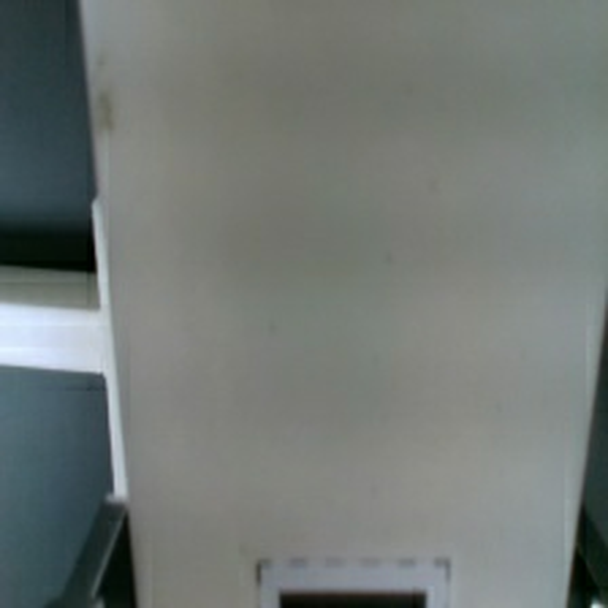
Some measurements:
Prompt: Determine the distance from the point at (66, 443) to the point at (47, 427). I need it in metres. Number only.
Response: 0.012

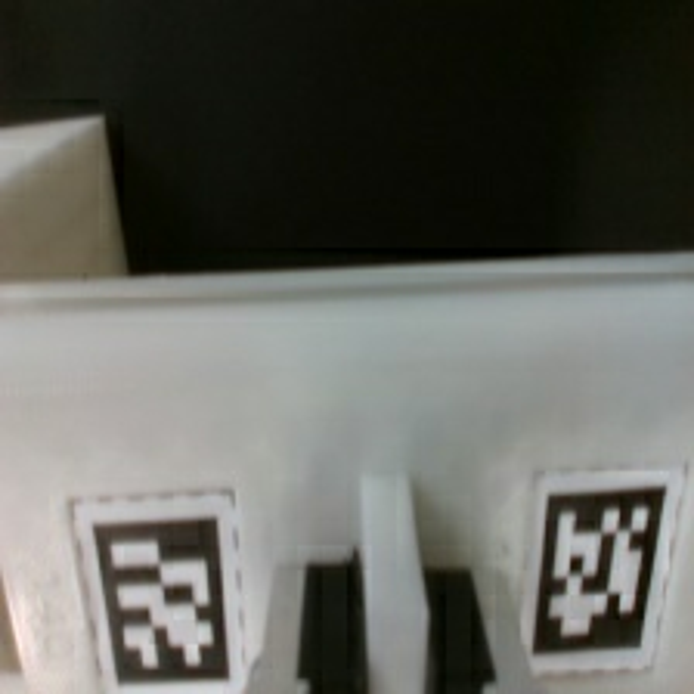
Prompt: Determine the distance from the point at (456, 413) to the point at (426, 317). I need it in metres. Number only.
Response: 0.014

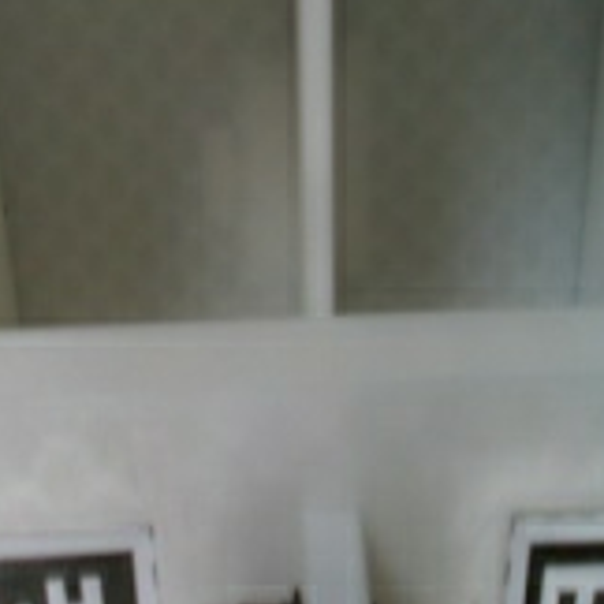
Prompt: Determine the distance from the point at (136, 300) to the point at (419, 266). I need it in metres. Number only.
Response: 0.059

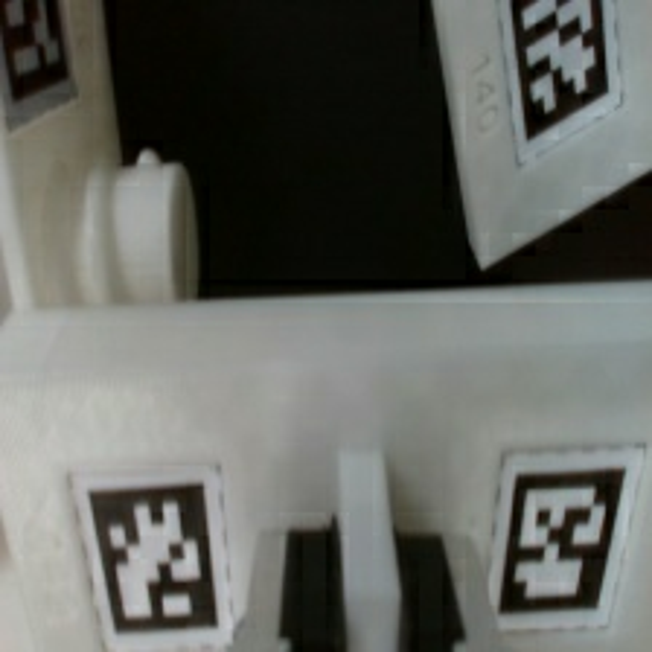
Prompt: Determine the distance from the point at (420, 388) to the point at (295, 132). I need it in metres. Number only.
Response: 0.068

